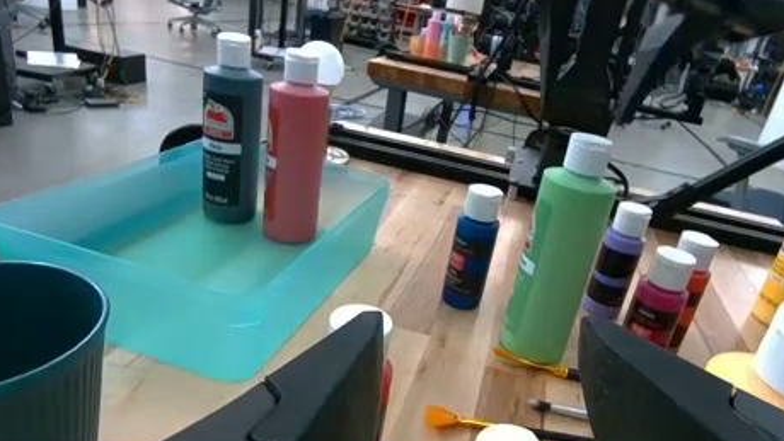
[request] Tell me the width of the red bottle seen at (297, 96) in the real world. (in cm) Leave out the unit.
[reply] 4.9
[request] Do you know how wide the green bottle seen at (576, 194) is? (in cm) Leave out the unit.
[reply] 4.5
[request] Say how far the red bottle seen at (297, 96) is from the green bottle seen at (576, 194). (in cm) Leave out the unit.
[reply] 24.7
